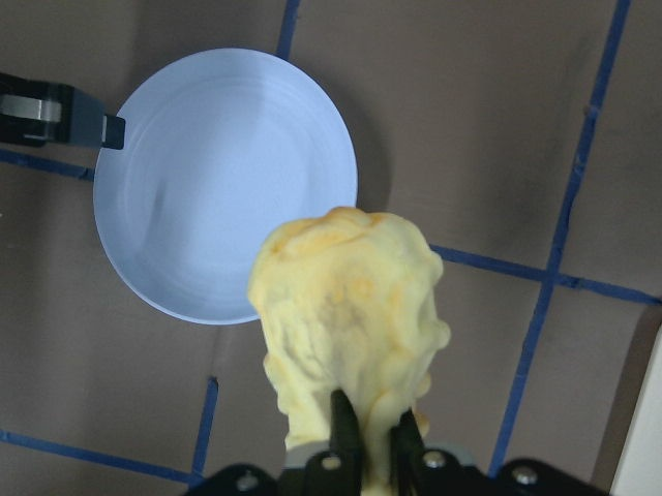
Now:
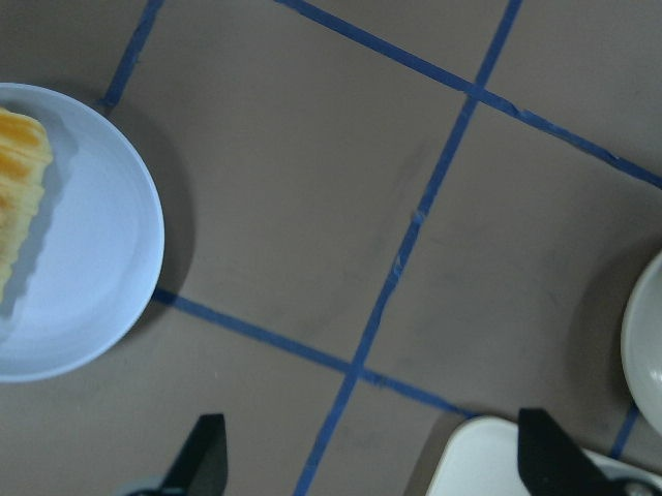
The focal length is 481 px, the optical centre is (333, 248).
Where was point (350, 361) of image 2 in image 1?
[544, 269]
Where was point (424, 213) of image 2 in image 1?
[598, 106]
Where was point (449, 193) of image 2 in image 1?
[621, 81]
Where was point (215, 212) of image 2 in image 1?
[391, 146]
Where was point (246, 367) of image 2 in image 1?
[444, 289]
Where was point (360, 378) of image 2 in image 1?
[557, 284]
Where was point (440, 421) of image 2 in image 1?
[644, 316]
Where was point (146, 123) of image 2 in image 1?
[313, 74]
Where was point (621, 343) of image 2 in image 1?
out of view
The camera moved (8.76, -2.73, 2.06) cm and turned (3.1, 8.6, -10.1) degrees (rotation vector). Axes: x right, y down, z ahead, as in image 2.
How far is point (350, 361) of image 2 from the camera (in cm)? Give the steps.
In image 1: (544, 269)
Lens distortion: small
With the camera's turn undone = (544, 269) rotated by (-3.1, -8.6, 10.1) degrees = (455, 322)
Disparity in x = 455 - 350 = 105 px
Pixels from centre = 455 - 333 = 122 px
Depth = (focal length * move right - pixels from centre * move ahead) / disparity = (481 * 8.76 - 122 * 2.06) / 105 = (4213.56 - 251.32) / 105 = 3962.24 / 105 = 37.7 cm
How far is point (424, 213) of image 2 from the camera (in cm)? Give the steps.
In image 1: (598, 106)
Lens distortion: small
With the camera's turn undone = (598, 106) rotated by (-3.1, -8.6, 10.1) degrees = (525, 181)
Disparity in x = 525 - 424 = 101 px
Pixels from centre = 525 - 333 = 192 px
Depth = (focal length * move right - pixels from centre * move ahead) / disparity = (481 * 8.76 - 192 * 2.06) / 101 = (4213.56 - 395.52) / 101 = 3818.04 / 101 = 37.8 cm
